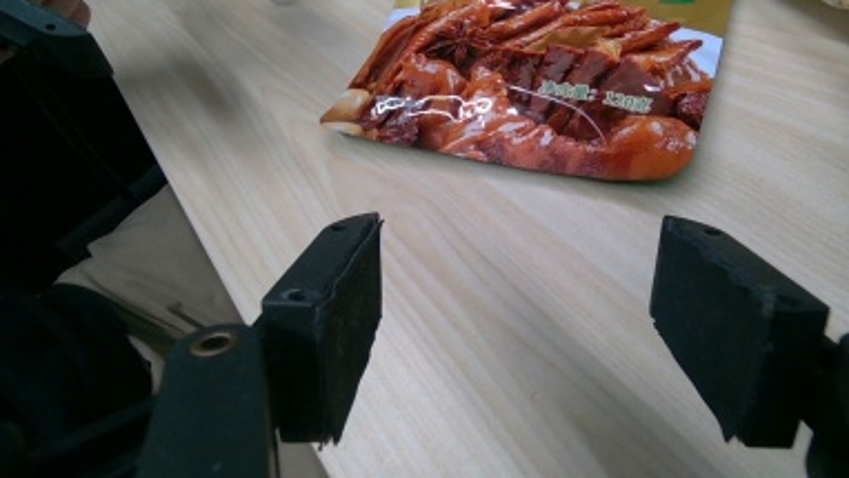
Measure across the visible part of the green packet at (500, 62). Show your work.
True size ≈ 15.6 cm
Opposite edges: (367, 62), (716, 62)
Apparent size = 716 - 367 = 349 px
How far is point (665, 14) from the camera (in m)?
0.20
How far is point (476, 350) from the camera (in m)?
0.16
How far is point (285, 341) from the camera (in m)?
0.07
